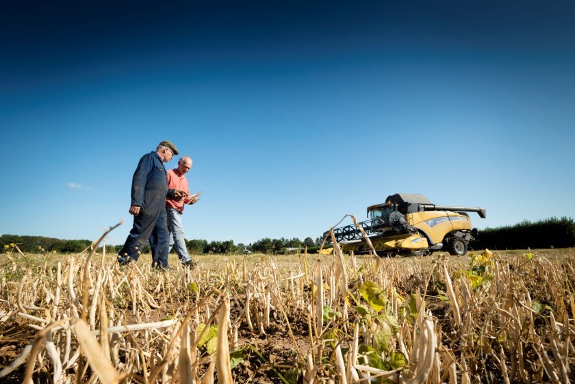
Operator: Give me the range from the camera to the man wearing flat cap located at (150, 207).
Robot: It's about 4.790 metres away.
